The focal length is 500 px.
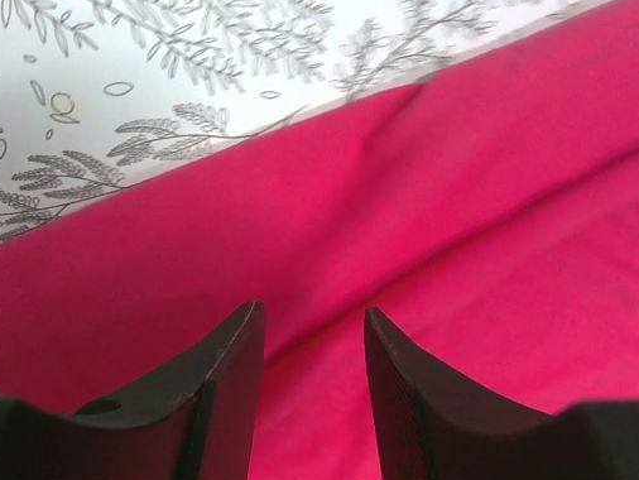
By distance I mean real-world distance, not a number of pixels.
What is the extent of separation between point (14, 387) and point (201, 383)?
102 millimetres

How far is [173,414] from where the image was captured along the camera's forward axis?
0.066 meters

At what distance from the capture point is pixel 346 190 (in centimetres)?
18.0

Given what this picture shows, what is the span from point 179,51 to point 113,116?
2.9 centimetres

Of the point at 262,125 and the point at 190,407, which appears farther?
the point at 262,125

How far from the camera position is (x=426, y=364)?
3.79 inches

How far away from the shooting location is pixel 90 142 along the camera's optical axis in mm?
149

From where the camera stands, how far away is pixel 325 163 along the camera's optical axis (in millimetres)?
173

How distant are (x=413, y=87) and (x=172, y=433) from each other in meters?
0.155

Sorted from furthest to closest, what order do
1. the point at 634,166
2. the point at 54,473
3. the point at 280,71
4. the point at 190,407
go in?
the point at 634,166, the point at 280,71, the point at 190,407, the point at 54,473

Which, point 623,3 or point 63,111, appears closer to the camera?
point 63,111

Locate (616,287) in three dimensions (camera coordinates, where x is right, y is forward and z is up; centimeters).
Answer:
(14.6, 24.2, -2.3)

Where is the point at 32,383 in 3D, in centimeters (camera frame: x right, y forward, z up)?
(-9.1, 15.3, -4.5)

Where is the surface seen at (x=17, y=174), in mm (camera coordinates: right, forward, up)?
(-89, 144, 19)

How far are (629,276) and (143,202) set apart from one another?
0.751 ft

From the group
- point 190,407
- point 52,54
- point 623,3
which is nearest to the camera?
point 190,407

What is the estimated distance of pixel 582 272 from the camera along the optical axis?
0.232 meters

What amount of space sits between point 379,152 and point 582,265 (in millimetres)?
122

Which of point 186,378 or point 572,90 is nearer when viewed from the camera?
point 186,378

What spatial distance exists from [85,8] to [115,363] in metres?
0.109

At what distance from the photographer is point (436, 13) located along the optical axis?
18.1cm

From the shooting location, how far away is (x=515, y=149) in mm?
199

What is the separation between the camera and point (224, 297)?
17.2 cm
